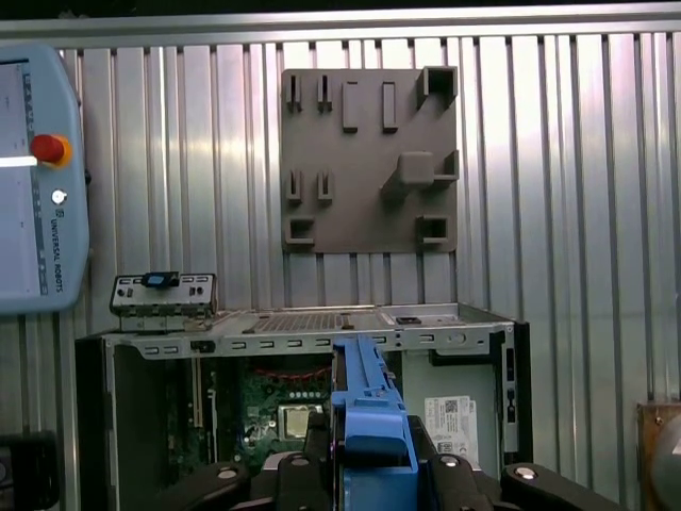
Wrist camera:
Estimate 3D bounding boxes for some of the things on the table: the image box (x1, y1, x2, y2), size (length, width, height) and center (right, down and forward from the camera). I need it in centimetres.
gray plastic fixture board: [281, 67, 459, 253], [21.2, 20.3, 14.7], [3.6, -11.2, 43.2] cm

